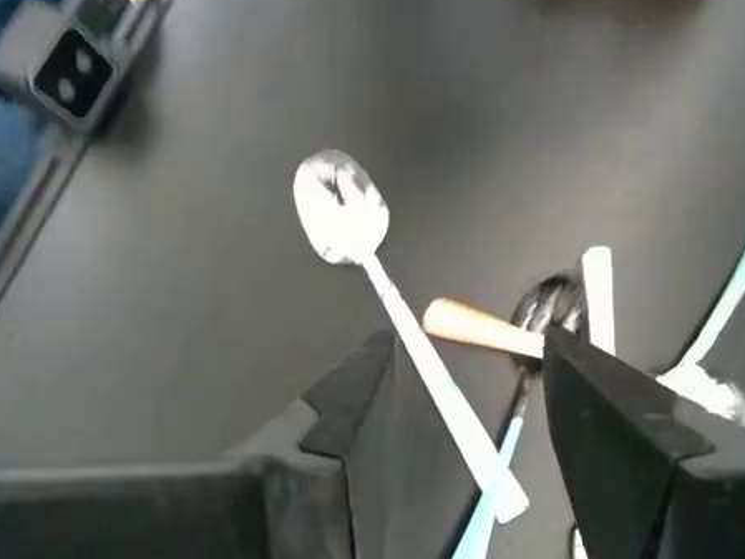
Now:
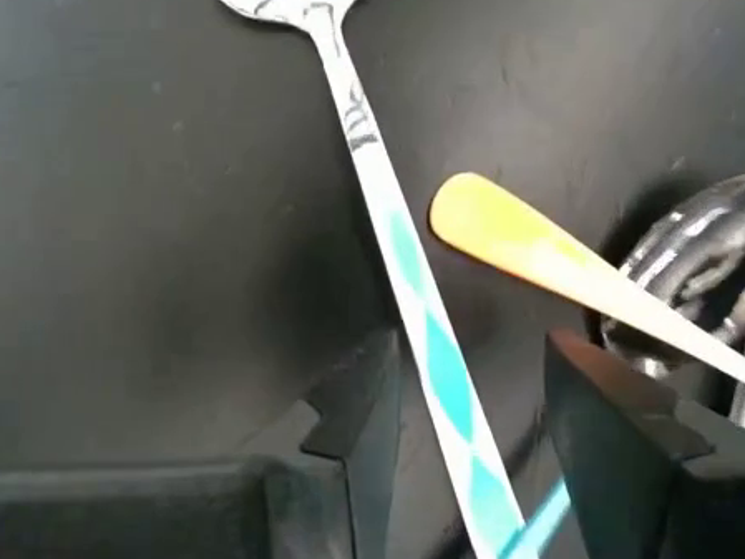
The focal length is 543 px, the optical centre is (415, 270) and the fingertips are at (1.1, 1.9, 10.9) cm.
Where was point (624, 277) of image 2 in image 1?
[525, 331]
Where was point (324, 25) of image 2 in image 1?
[367, 254]
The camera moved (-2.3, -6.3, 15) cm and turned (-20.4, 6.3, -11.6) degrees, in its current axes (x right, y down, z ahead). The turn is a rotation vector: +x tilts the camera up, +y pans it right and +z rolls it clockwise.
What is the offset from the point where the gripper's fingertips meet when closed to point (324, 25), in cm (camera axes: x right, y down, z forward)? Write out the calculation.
Match in image 1: (367, 254)
Lens distortion: small
With the camera's turn undone = (367, 254) rotated by (20.4, -6.3, 11.6) degrees = (325, 32)
Disparity in y = 32 - 25 = 7 px, too small to triangulate
Depth ≈ 10.9 cm
Right of the camera = (x - centre x) × depth / focal length = (324 - 415) × 10.9 / 543 = -1.8 cm
Down from the camera = (y - centre y) × depth / focal length = (25 - 270) × 10.9 / 543 = -4.9 cm
From the fingertips = (right, down, depth) - fingertips = (-1.8, -4.9, 10.9) - (1.1, 1.9, 10.9) = (-2.9, -6.8, 0.0) cm
Between the fingers? no
